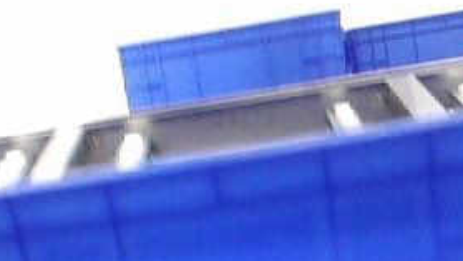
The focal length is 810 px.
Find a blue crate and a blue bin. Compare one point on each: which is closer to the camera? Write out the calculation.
Blue crate: pixel (289, 50), depth ≈ 146.4 cm
Blue bin: pixel (455, 34), depth ≈ 169.0 cm
Comparison: 146.4 < 169.0
Closer to the camera: blue crate
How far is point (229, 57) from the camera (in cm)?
147.2
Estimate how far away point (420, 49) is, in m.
1.696
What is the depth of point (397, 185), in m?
0.504
